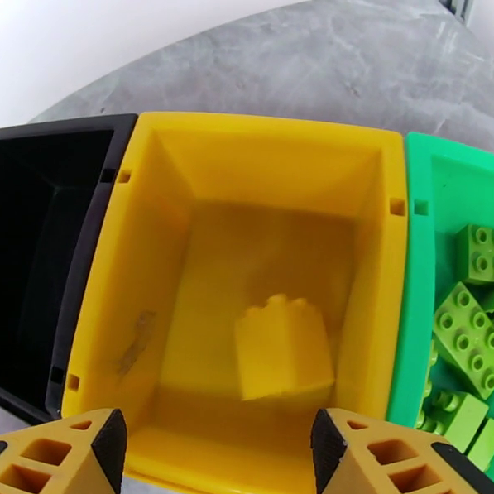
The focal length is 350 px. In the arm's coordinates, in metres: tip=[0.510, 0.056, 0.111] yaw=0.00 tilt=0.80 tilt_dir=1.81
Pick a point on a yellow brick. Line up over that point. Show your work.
Yellow brick: pixel (284, 347)
Spot straight below the gripper: (254, 399)
Offset right in the picture ~ 0.014 m
Offset up in the picture ~ 0.024 m
Picture right, in the arm's axes = (cos(yaw), sin(yaw)) = (cos(0.00), sin(0.00)) = (1.000, 0.000)
Picture up, in the arm's axes = (-sin(yaw), cos(yaw)) = (0.000, 1.000)
Move = offset right * picture right + offset up * picture up = 0.014 * (1.000, 0.000) + 0.024 * (0.000, 1.000) = (0.014, 0.024) m
Goal = tip + move = (0.510, 0.056) + (0.014, 0.024) = (0.524, 0.080) m
Length of the move = sqrt(0.014**2 + 0.024**2) = 0.028 m
Lined up before moving (within 0.02 m)? 0.028 >= 0.02, so no
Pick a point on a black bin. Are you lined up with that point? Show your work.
Black bin: pixel (42, 136)
Spot straight below the gripper: (254, 399)
Offset right in the picture ~ -0.106 m
Offset up in the picture ~ 0.133 m
Picture right, in the arm's axes = (cos(yaw), sin(yaw)) = (cos(0.00), sin(0.00)) = (1.000, 0.000)
Picture up, in the arm's axes = (-sin(yaw), cos(yaw)) = (0.000, 1.000)
Move = offset right * picture right + offset up * picture up = -0.106 * (1.000, 0.000) + 0.133 * (0.000, 1.000) = (-0.106, 0.133) m
Goal = tip + move = (0.510, 0.056) + (-0.106, 0.133) = (0.404, 0.189) m
Length of the move = sqrt((-0.106)**2 + 0.133**2) = 0.170 m
Lined up (within 0.02 m)? 0.170 >= 0.02, so no
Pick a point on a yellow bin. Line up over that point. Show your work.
Yellow bin: pixel (265, 132)
Spot straight below the gripper: (254, 399)
Offset right in the picture ~ 0.014 m
Offset up in the picture ~ 0.108 m
Picture right, in the arm's axes = (cos(yaw), sin(yaw)) = (cos(0.00), sin(0.00)) = (1.000, 0.000)
Picture up, in the arm's axes = (-sin(yaw), cos(yaw)) = (0.000, 1.000)
Move = offset right * picture right + offset up * picture up = 0.014 * (1.000, 0.000) + 0.108 * (0.000, 1.000) = (0.014, 0.108) m
Goal = tip + move = (0.510, 0.056) + (0.014, 0.108) = (0.524, 0.164) m
Length of the move = sqrt(0.014**2 + 0.108**2) = 0.109 m
Lined up before moving (within 0.02 m)? 0.109 >= 0.02, so no
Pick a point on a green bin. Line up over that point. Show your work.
Green bin: pixel (455, 157)
Spot straight below the gripper: (254, 399)
Offset right in the picture ~ 0.096 m
Offset up in the picture ~ 0.091 m
Picture right, in the arm's axes = (cos(yaw), sin(yaw)) = (cos(0.00), sin(0.00)) = (1.000, 0.000)
Picture up, in the arm's axes = (-sin(yaw), cos(yaw)) = (0.000, 1.000)
Move = offset right * picture right + offset up * picture up = 0.096 * (1.000, 0.000) + 0.091 * (0.000, 1.000) = (0.096, 0.091) m
Goal = tip + move = (0.510, 0.056) + (0.096, 0.091) = (0.606, 0.147) m
Length of the move = sqrt(0.096**2 + 0.091**2) = 0.132 m
Lined up before moving (within 0.02 m)? 0.132 >= 0.02, so no
